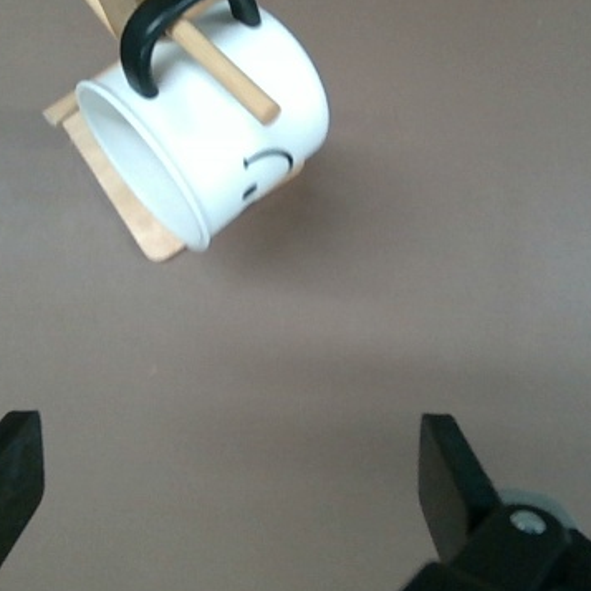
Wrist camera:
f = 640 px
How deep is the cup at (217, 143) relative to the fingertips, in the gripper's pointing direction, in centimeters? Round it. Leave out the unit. 11
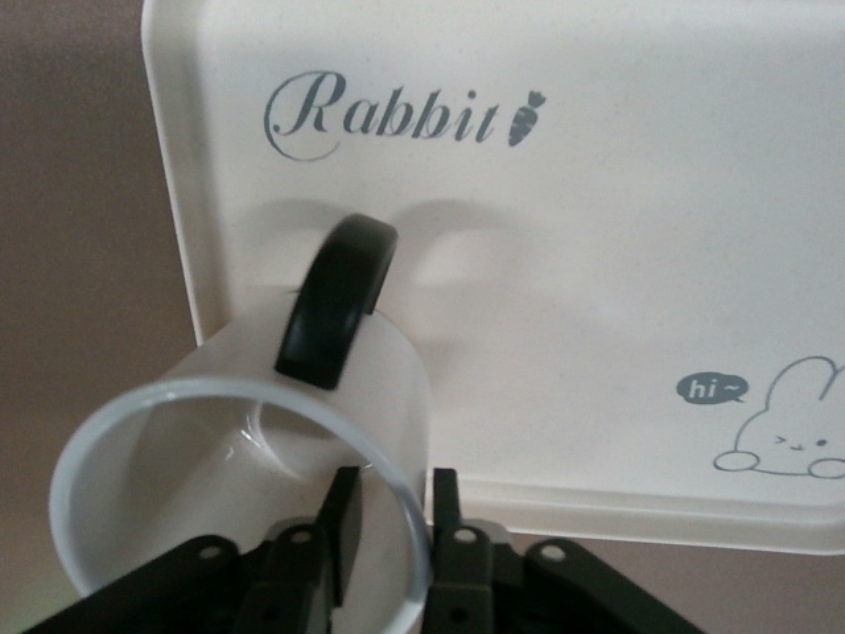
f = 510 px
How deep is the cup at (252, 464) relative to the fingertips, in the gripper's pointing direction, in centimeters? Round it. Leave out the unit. 4
